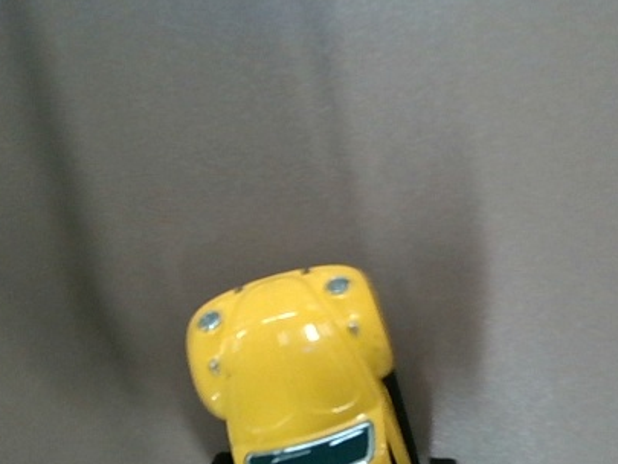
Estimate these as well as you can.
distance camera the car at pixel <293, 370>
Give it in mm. 128 mm.
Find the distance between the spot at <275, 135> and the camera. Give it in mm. 150 mm.
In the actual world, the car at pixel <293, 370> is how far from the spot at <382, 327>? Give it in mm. 23 mm.
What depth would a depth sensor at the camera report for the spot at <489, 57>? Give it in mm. 143 mm.
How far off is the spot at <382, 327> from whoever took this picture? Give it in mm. 135 mm.
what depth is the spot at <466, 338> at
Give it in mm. 152 mm.
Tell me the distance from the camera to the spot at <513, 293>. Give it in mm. 150 mm.
